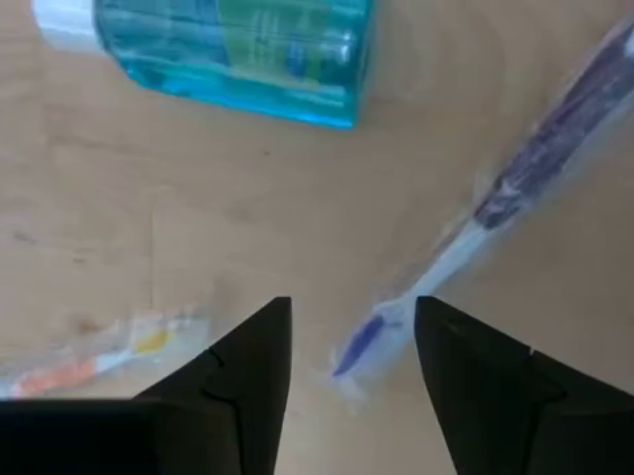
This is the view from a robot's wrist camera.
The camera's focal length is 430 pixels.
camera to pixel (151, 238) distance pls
0.164 m
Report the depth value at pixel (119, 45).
0.119 m
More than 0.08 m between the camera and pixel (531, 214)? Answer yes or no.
Yes
